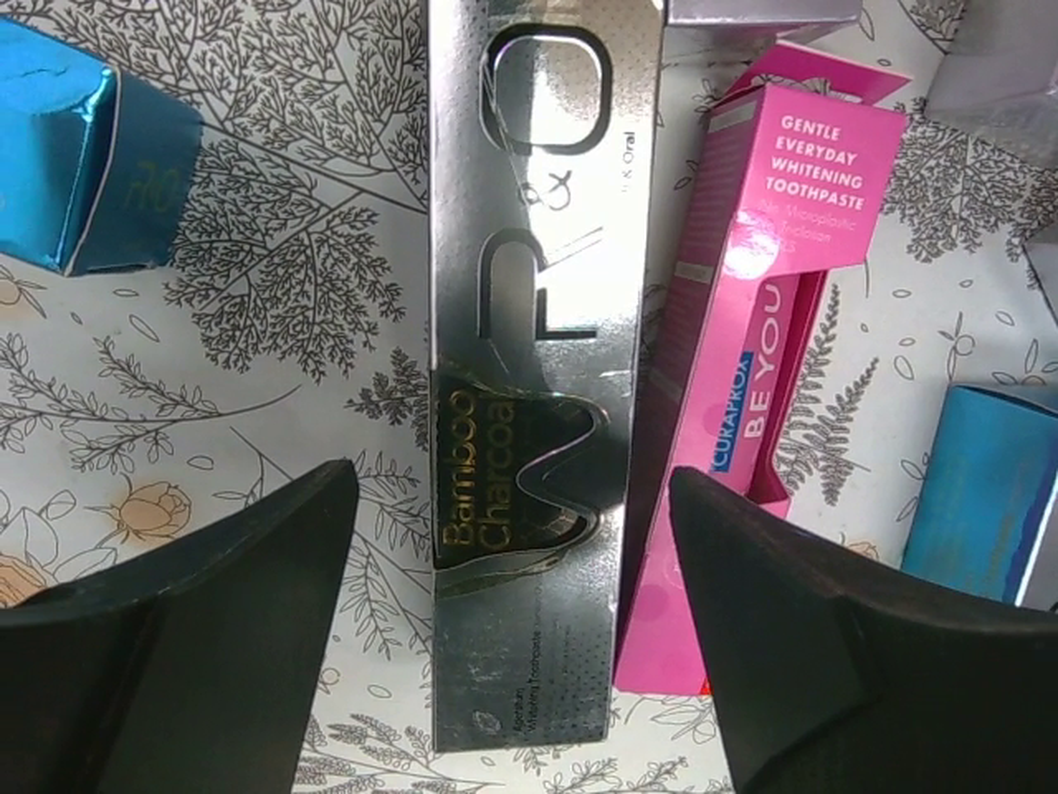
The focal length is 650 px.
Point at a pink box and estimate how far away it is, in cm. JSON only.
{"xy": [795, 169], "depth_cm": 14.6}
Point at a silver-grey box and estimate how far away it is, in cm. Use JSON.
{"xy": [994, 90], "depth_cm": 15.9}
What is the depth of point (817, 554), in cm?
9.2
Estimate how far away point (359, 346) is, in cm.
17.7
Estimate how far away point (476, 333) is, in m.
0.137
